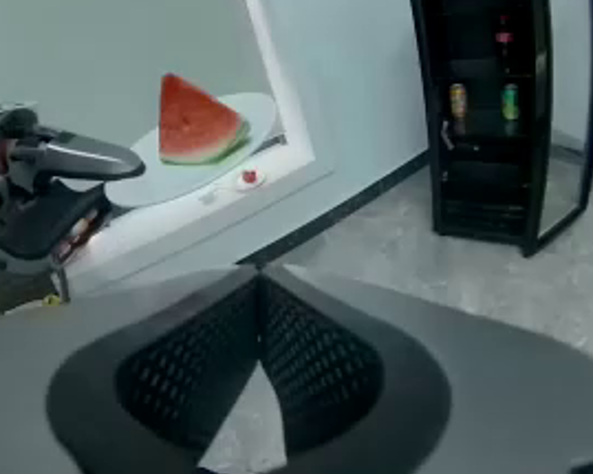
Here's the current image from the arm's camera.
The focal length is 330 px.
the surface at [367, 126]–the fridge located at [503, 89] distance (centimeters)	61.6
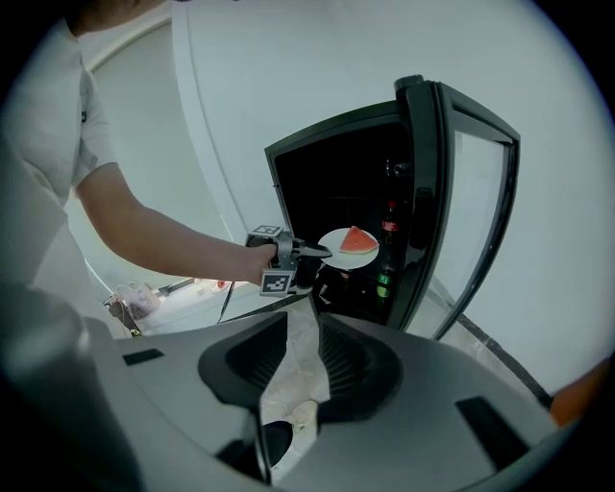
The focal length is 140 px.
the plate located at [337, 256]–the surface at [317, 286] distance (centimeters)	29.8
